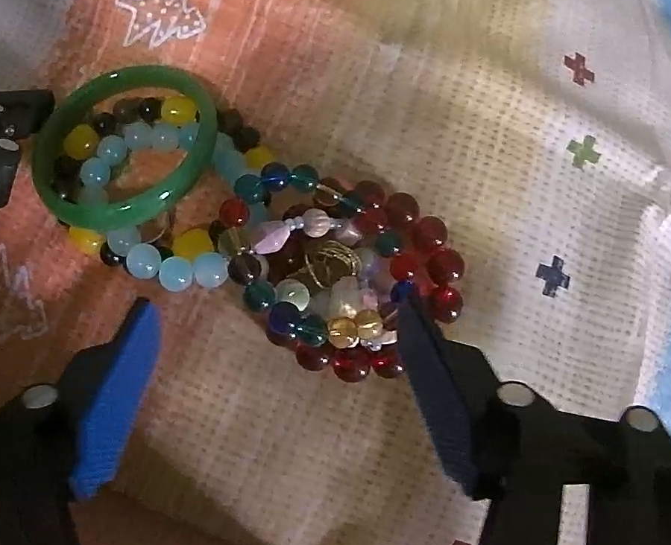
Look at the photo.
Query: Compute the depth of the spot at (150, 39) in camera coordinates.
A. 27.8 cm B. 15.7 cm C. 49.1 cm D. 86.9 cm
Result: B
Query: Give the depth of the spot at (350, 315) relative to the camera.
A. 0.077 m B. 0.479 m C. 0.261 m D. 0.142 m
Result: D
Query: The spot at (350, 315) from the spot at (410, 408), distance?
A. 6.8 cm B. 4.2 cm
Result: B
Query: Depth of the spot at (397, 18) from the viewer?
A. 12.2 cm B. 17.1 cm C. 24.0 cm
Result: B
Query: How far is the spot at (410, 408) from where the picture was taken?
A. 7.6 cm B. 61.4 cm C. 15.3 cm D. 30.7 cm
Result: C
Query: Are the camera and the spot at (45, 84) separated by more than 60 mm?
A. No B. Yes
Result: B
